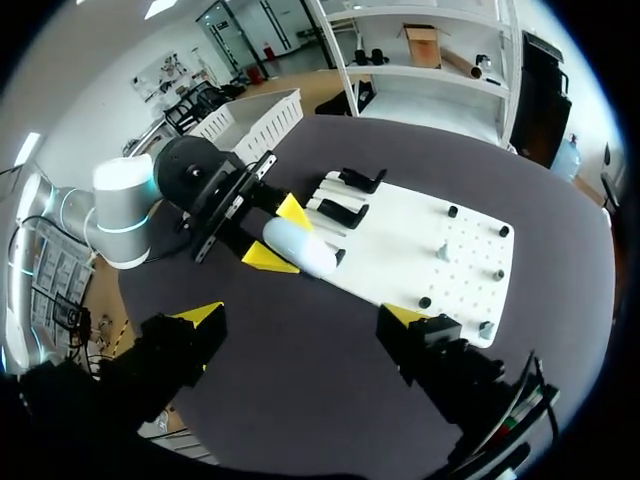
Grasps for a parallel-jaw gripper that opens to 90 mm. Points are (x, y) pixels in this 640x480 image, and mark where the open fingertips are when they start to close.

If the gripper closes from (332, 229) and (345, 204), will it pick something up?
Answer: Yes

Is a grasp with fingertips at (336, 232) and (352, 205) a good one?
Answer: Yes

